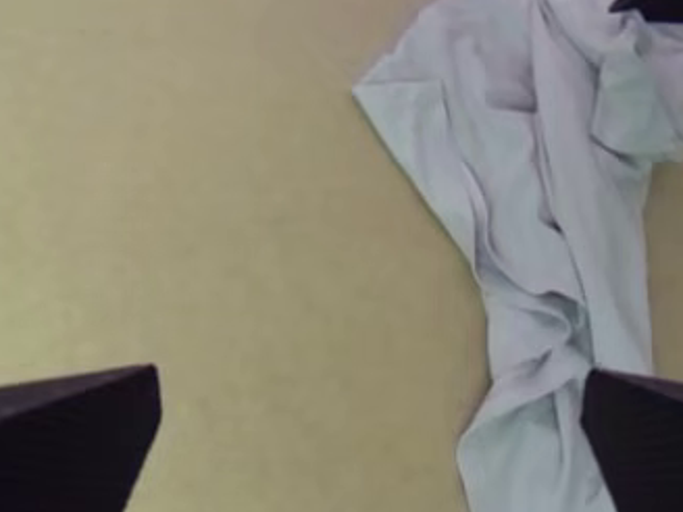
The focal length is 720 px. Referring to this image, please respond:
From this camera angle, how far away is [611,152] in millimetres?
570

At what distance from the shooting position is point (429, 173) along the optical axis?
1.670 ft

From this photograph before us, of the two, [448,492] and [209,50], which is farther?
[209,50]

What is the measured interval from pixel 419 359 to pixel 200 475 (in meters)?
0.157

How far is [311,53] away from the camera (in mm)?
530

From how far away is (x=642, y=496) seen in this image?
8.7 centimetres

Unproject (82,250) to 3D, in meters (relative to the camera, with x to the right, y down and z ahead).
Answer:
(-0.161, -0.001, 0.429)

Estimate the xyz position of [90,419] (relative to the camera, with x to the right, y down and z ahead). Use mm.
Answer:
(-31, 21, 85)

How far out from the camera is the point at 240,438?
41.1cm

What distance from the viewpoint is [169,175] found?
18.22 inches

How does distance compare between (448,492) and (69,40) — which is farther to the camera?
(69,40)

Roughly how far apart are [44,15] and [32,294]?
8.53 inches

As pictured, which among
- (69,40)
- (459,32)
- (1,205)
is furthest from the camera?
(459,32)

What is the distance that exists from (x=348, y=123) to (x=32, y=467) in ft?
1.509

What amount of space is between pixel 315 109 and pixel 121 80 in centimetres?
14.1

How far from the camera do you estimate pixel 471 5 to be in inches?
23.39

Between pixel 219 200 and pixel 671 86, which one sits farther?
pixel 671 86

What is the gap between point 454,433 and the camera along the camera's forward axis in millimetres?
445

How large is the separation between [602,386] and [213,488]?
0.335 metres

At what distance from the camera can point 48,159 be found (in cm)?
44.5

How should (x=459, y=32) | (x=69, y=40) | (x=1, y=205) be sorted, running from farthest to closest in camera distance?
1. (x=459, y=32)
2. (x=69, y=40)
3. (x=1, y=205)

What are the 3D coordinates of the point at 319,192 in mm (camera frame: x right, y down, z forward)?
(-15, -43, 486)

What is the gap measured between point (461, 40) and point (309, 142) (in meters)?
0.169
